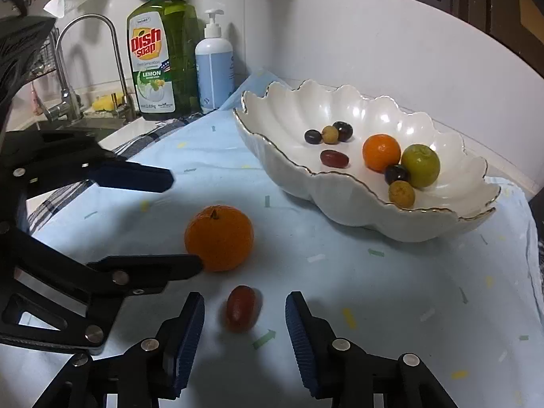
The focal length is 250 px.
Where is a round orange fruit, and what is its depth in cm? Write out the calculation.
Position in the image: (220, 235)
Edge pixels: (197, 214), (244, 261)
Apparent size = sqrt((244 - 197)**2 + (261 - 214)**2) = 66 px
Physical size ~ 4.2 cm
Depth = focal length * physical size / apparent size = 250 * 4.2 / 66 = 15.9 cm
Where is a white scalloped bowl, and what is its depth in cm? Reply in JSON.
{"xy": [273, 123], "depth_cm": 26.8}
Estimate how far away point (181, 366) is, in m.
0.070
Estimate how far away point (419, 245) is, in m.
0.174
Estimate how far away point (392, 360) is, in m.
0.067
